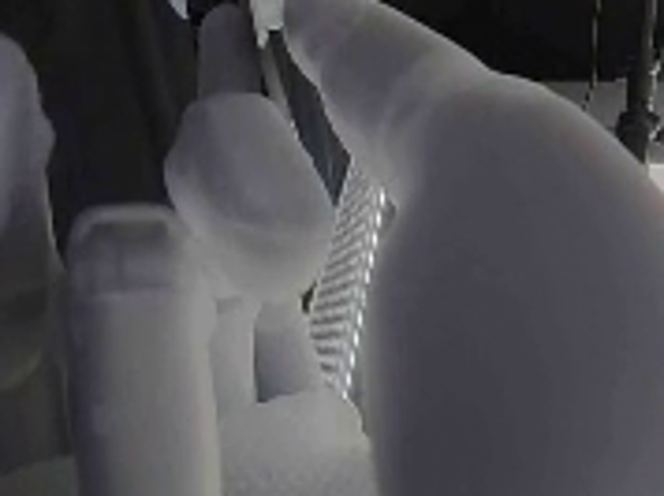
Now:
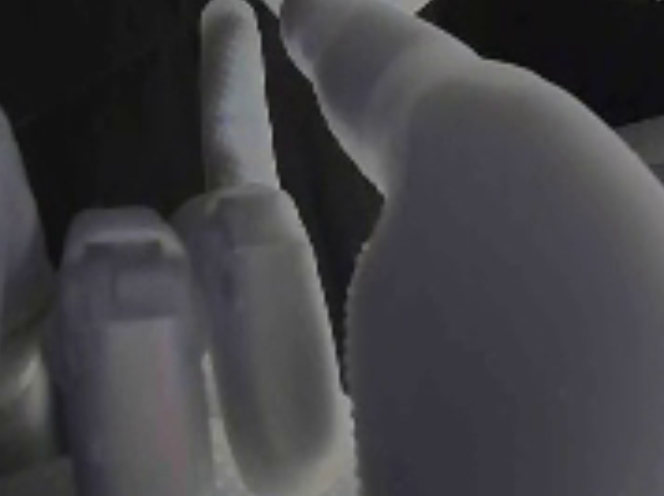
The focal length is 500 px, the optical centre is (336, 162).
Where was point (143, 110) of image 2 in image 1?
[46, 5]
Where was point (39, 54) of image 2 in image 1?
out of view
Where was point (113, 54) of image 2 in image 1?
out of view
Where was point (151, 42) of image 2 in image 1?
out of view
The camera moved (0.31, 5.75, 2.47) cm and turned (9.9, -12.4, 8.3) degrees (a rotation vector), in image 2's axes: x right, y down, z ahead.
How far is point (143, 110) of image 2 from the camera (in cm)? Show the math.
Same point in image 1: (46, 5)
Lens distortion: too large to triangulate
Estimated depth ≈ 78.5 cm
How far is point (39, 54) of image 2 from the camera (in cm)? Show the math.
Same point in image 1: out of view, so can't triangulate
Estimated depth ≈ 60.2 cm
